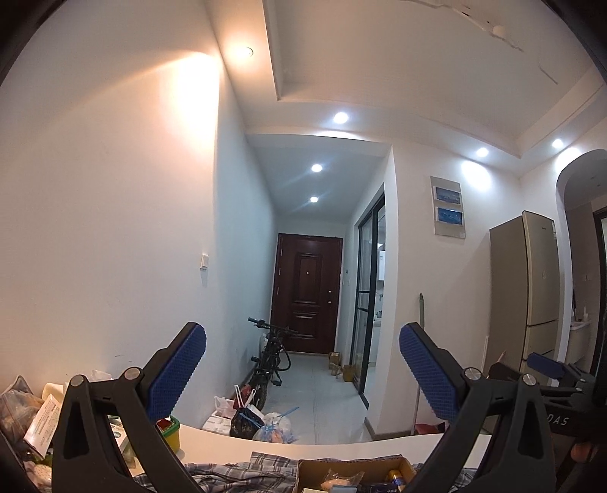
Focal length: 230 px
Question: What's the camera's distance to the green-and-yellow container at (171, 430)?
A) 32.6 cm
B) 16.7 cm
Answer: A) 32.6 cm

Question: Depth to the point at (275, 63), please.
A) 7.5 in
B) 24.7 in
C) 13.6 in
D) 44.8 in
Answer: D) 44.8 in

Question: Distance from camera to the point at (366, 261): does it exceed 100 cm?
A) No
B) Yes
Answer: B) Yes

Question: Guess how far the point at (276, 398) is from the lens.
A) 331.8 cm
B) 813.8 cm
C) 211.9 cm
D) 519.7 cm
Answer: C) 211.9 cm

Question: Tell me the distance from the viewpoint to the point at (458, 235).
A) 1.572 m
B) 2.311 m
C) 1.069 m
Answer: A) 1.572 m

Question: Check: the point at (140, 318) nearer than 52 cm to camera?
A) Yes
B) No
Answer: B) No

